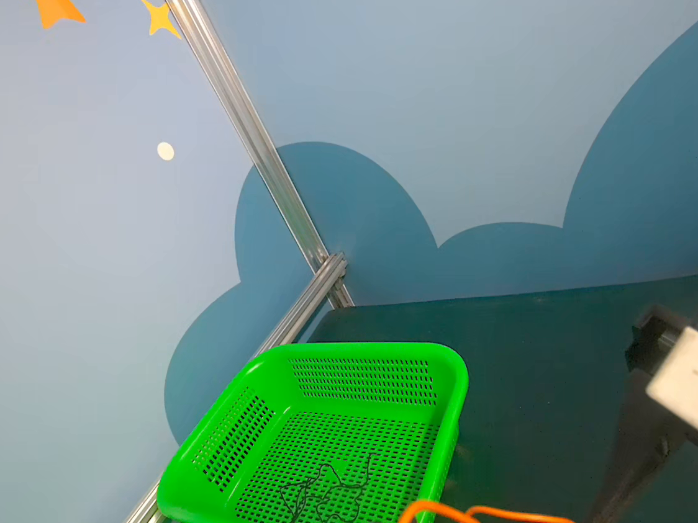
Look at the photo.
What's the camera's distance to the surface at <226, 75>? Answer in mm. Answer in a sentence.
From where the picture was taken, the surface at <226, 75> is about 723 millimeters away.
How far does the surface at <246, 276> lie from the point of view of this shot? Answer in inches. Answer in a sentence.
From where the picture was taken, the surface at <246, 276> is about 29.5 inches away.
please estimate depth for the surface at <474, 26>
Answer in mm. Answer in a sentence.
In camera coordinates, the surface at <474, 26> has a depth of 547 millimeters.
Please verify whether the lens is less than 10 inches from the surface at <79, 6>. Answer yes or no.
no
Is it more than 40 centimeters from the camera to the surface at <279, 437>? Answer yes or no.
yes
